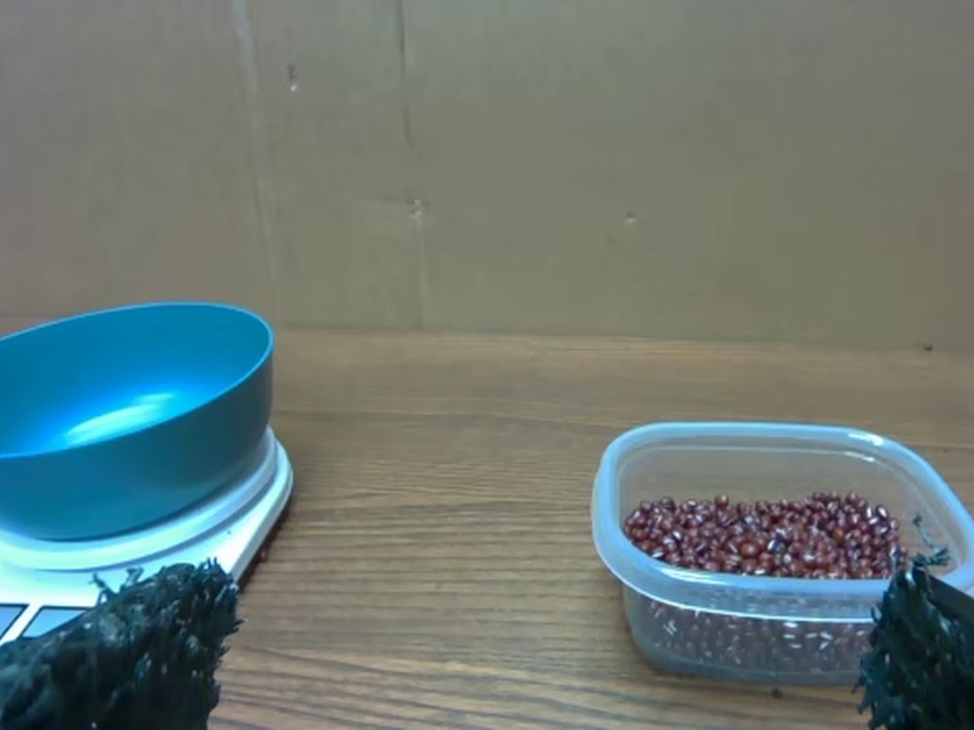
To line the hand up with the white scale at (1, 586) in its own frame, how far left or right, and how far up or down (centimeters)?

26.4 centimeters left, then 15.9 centimeters down

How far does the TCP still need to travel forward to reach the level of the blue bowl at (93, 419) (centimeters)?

27.4 centimeters

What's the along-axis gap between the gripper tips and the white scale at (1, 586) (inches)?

6.6 inches

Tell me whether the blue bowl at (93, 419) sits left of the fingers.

yes

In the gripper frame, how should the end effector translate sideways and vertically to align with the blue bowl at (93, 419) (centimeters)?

28.1 centimeters left, then 13.0 centimeters down

